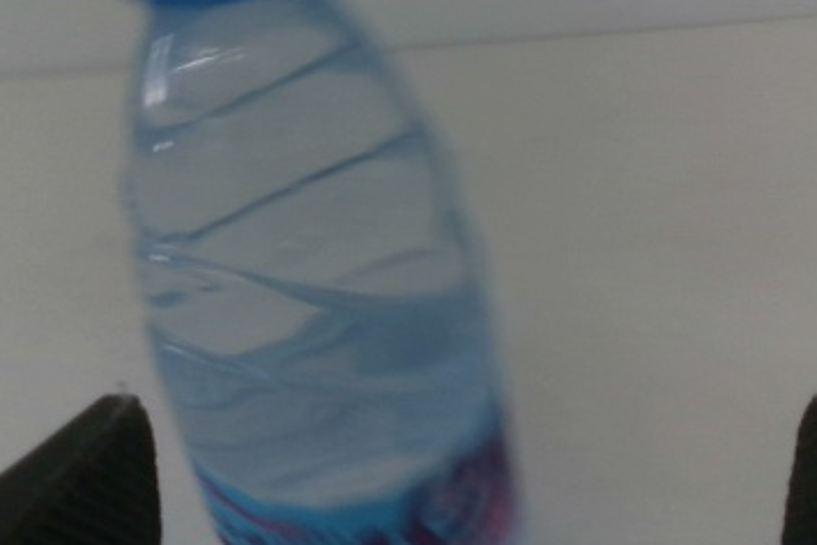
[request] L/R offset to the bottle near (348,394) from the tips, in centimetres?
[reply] Left: 1.8 centimetres
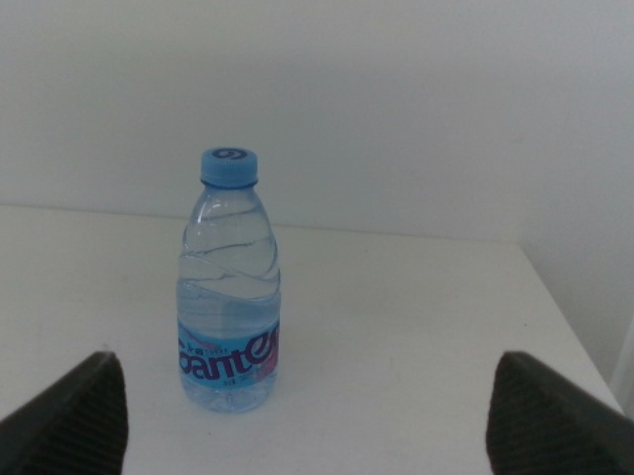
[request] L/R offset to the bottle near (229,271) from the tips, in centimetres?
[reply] Left: 3.5 centimetres
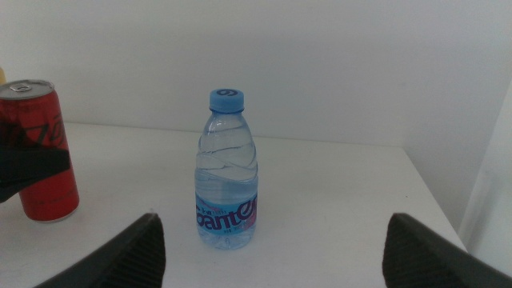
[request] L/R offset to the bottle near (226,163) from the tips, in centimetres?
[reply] Left: 3.5 centimetres
